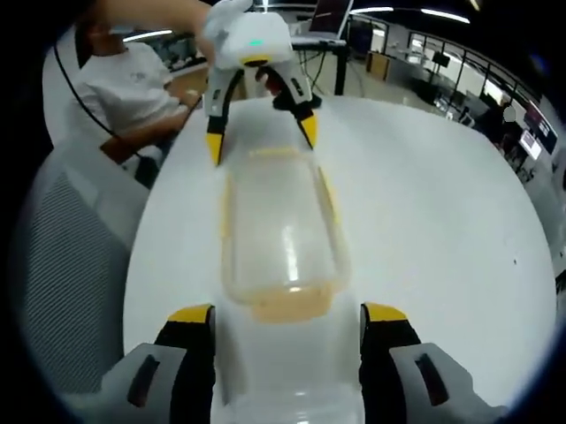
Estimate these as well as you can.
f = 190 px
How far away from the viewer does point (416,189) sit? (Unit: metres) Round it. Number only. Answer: 0.21
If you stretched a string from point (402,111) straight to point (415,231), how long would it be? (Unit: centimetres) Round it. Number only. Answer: 40
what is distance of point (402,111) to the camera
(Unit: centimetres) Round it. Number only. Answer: 38
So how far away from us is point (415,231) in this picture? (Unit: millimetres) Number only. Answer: 177
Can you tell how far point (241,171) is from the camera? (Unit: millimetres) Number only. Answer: 230
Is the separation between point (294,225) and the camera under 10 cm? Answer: no
